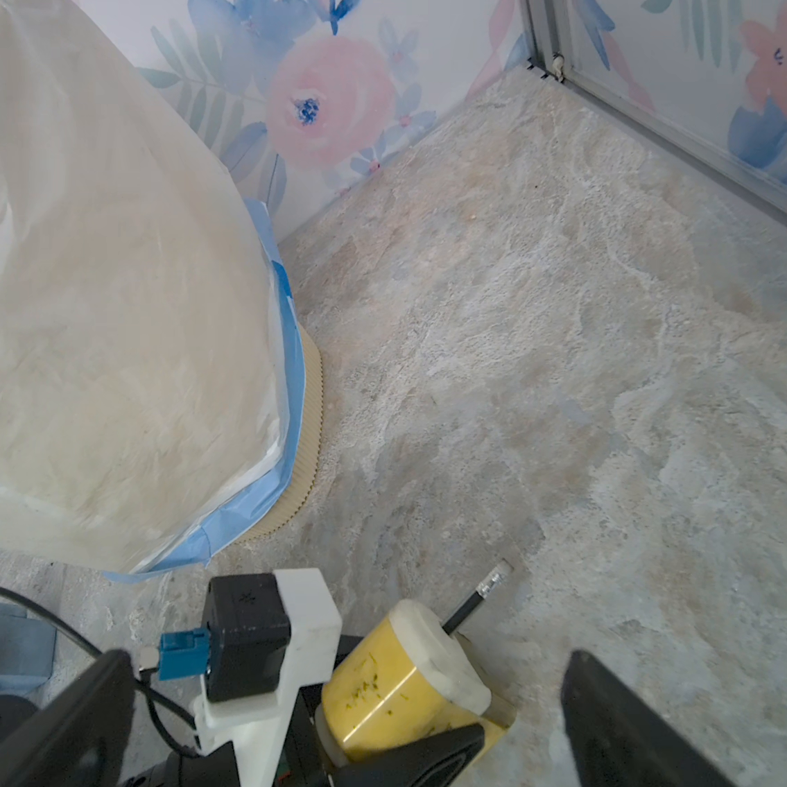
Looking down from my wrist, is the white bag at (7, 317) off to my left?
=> yes
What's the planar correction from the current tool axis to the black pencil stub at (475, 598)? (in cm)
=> Aligning the claw with the black pencil stub at (475, 598) in the end effector's frame takes 6.7 cm to the right and 12.2 cm down.
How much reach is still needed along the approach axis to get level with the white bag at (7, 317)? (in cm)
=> Estimated 11.5 cm.
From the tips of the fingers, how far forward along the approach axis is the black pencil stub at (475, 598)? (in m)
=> About 0.132 m, forward only.
